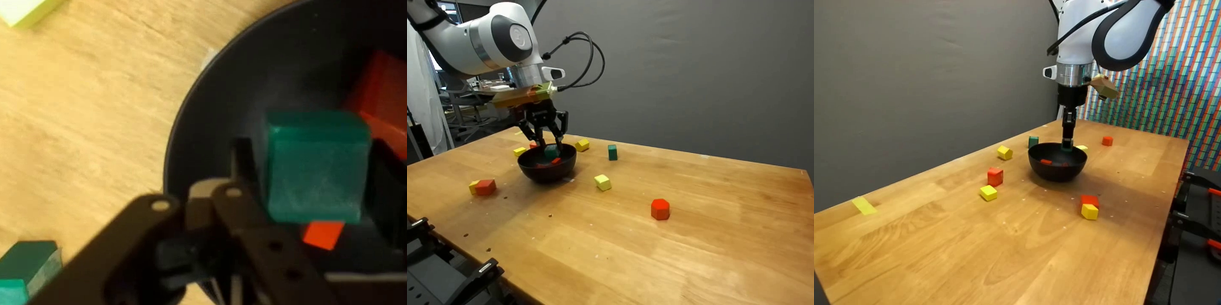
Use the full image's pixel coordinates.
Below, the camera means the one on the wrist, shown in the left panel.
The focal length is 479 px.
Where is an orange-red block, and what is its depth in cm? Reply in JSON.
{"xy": [323, 233], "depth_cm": 23.7}
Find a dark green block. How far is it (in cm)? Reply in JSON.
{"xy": [317, 175], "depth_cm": 16.1}
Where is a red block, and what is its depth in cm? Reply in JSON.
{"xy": [402, 105], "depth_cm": 21.1}
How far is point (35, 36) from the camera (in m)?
0.259
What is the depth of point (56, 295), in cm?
8.7
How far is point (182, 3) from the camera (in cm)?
24.3
